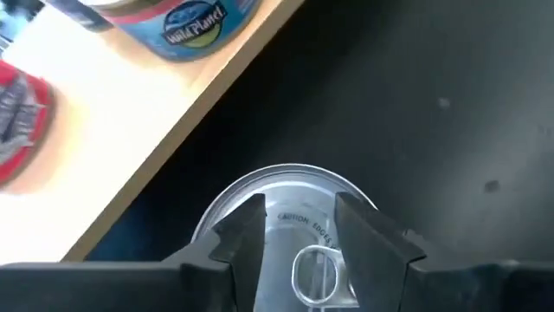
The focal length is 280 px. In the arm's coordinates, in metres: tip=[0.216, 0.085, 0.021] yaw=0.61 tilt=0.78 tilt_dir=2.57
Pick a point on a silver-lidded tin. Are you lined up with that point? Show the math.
Silver-lidded tin: pixel (294, 184)
Where the gripper would land, going straight down: (317, 215)
Gap right in the image ≈ -0.010 m
Gap up in the image ≈ 0.015 m
Image right, in the arm's axes = (cos(yaw), sin(yaw)) = (cos(0.61), sin(0.61)) = (0.820, 0.573)
Image up, in the arm's axes = (-sin(yaw), cos(yaw)) = (-0.573, 0.820)
Move = gap right × image right + gap up × image up = -0.010 × (0.820, 0.573) + 0.015 × (-0.573, 0.820) = (-0.017, 0.007) m
Goal = tip + move = (0.216, 0.085) + (-0.017, 0.007) = (0.199, 0.092) m
Distance to move = √((-0.017)² + 0.007²) = 0.018 m
Lined up (within 0.02 m)? 0.018 < 0.02, so yes
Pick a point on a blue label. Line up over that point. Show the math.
Blue label: pixel (187, 22)
Where the gripper would land, going straight down: (317, 215)
Gap right in the image ≈ -0.043 m
Gap up in the image ≈ 0.081 m
Image right, in the arm's axes = (cos(yaw), sin(yaw)) = (cos(0.61), sin(0.61)) = (0.820, 0.573)
Image up, in the arm's axes = (-sin(yaw), cos(yaw)) = (-0.573, 0.820)
Move = gap right × image right + gap up × image up = -0.043 × (0.820, 0.573) + 0.081 × (-0.573, 0.820) = (-0.082, 0.042) m
Goal = tip + move = (0.216, 0.085) + (-0.082, 0.042) = (0.134, 0.127) m
Distance to move = √((-0.082)² + 0.042²) = 0.092 m
Lined up before moving (within 0.02 m)? 0.092 ≥ 0.02, so no
